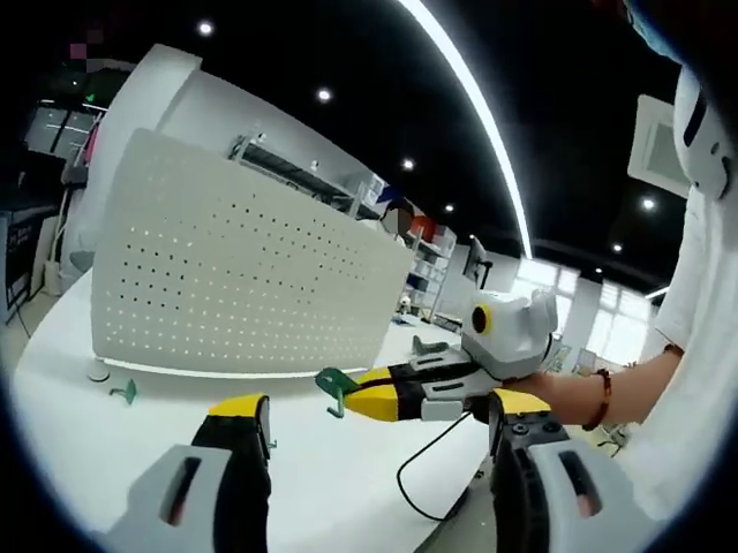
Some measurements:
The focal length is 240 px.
Q1. As seen in the photo, which lies farther from the camera: the spot at pixel x=251, y=151 or the spot at pixel x=437, y=274?
A1. The spot at pixel x=437, y=274

Q2. How much is the distance from the spot at pixel x=437, y=274 to the spot at pixel x=246, y=230?
A2. 4.84 m

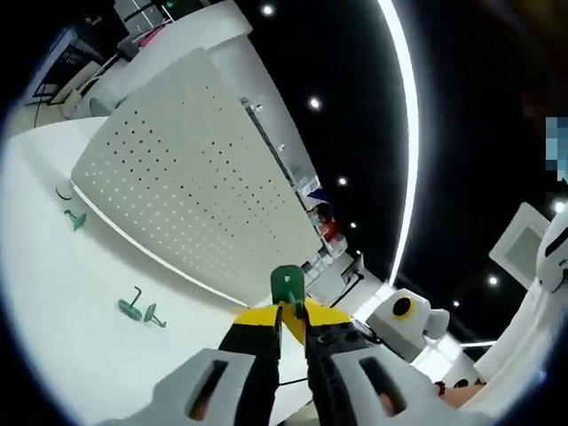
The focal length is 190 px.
Q3. As seen in the photo, which lies farther from the camera: the spot at pixel x=412, y=284 or the white perforated board at x=195, y=186?
A3. The spot at pixel x=412, y=284

Q4. How much is the distance from the green hook at x=287, y=284 to the spot at pixel x=394, y=112?
A4. 2.50 m

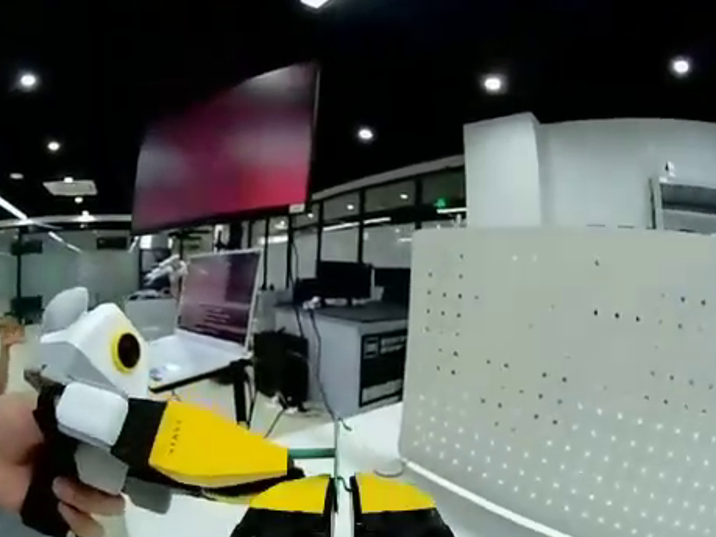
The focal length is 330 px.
Q5. As seen in the photo, which lies farther from the camera: the spot at pixel x=375, y=355 or the board at x=618, y=389?
A5. The spot at pixel x=375, y=355

Q6. How much is the distance from the spot at pixel x=437, y=461 to the spot at pixel x=375, y=355?
A6. 1.99 m

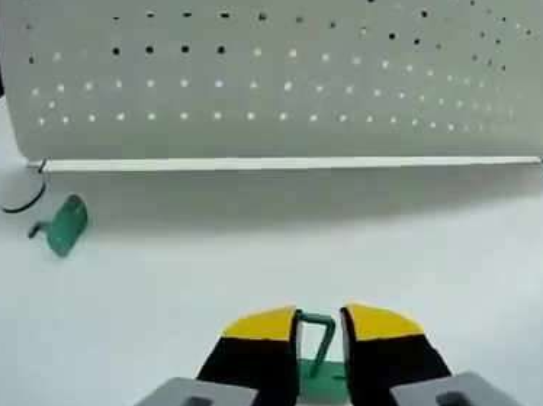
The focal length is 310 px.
Q7. As seen in the photo, which lies farther from the camera: the spot at pixel x=408, y=398 or the spot at pixel x=174, y=113?
A7. The spot at pixel x=174, y=113

Q8. How much is the distance from the white table at x=453, y=244 to the spot at pixel x=408, y=398?
A8. 0.20 m

